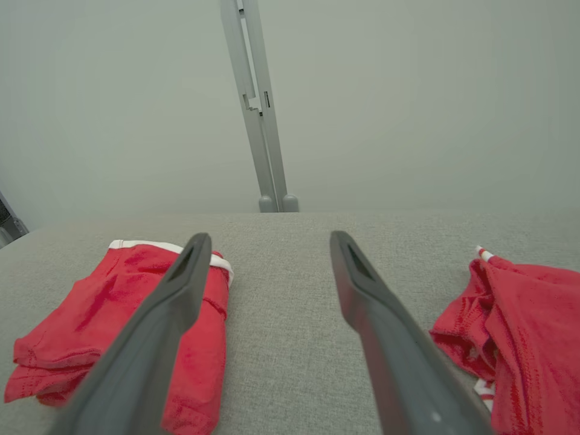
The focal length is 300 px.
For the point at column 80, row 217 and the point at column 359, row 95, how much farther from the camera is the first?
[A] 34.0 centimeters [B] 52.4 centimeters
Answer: A
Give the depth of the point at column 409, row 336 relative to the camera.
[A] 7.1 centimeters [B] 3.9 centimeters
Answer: A
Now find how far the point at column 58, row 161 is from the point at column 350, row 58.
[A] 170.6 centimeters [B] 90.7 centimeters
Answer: B
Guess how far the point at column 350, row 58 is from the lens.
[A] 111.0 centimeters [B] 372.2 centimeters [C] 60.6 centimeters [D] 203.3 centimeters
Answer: C
